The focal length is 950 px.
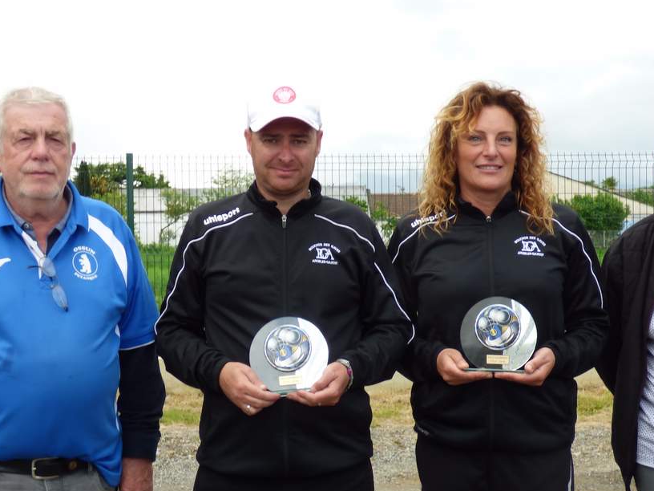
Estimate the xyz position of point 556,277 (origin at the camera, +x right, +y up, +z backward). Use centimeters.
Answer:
(86, -12, -352)

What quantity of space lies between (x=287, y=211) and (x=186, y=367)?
2.13ft

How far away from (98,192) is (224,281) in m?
8.32

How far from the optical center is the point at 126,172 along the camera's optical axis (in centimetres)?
1019

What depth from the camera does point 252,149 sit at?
3446 mm

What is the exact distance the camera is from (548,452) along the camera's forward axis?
3.45 metres

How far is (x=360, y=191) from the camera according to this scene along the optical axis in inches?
411

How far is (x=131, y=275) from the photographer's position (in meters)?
3.49

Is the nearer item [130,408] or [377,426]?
[130,408]

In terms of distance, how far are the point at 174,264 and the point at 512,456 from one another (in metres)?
1.41

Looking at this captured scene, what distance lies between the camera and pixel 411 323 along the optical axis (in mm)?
3456

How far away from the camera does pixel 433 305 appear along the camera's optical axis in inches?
139

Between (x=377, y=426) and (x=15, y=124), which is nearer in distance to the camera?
(x=15, y=124)

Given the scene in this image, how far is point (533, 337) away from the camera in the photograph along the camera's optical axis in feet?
11.1

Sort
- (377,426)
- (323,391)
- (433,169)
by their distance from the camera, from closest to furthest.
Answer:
1. (323,391)
2. (433,169)
3. (377,426)

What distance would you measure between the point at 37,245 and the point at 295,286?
0.90 metres

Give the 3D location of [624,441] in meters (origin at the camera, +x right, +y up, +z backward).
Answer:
(1.15, -0.76, -3.62)

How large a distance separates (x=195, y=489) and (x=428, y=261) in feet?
3.93

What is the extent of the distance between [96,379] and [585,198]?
7965mm

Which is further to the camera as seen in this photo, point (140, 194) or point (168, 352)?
point (140, 194)

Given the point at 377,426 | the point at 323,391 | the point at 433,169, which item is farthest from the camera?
the point at 377,426

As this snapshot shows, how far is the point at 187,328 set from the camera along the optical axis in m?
3.45

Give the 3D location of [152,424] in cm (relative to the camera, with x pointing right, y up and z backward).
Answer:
(-65, -67, -356)
